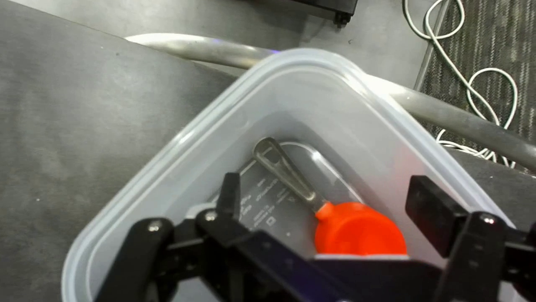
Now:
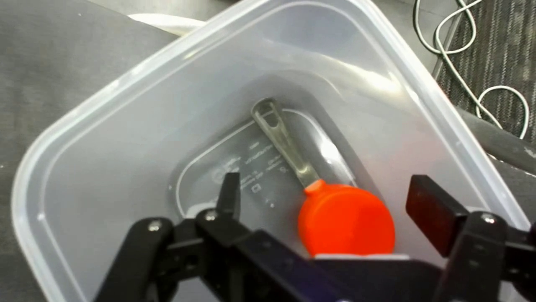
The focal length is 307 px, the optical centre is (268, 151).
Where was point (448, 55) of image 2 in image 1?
[438, 40]
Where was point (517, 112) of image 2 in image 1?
[506, 93]
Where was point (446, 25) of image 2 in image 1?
[435, 10]
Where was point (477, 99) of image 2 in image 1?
[468, 82]
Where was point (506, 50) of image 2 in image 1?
[494, 32]
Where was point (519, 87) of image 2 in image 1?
[507, 68]
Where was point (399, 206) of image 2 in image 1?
hidden
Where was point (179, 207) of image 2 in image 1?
hidden
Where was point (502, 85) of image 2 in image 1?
[491, 67]
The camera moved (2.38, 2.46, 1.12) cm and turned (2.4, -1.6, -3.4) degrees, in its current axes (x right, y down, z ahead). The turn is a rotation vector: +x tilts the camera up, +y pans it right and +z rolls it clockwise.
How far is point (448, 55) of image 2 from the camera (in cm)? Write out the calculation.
Same point in image 1: (438, 40)
Lens distortion: small
With the camera's turn undone = (438, 40) rotated by (-2.4, 1.6, 3.4) degrees = (453, 63)
Shift in y = 63 - 55 = 8 px, too small to triangulate
Depth ≈ 107.3 cm
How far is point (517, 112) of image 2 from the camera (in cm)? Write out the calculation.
Same point in image 1: (506, 93)
Lens distortion: small
With the camera's turn undone = (506, 93) rotated by (-2.4, 1.6, 3.4) degrees = (521, 120)
Shift in y = 120 - 112 = 8 px, too small to triangulate
Depth ≈ 107.2 cm
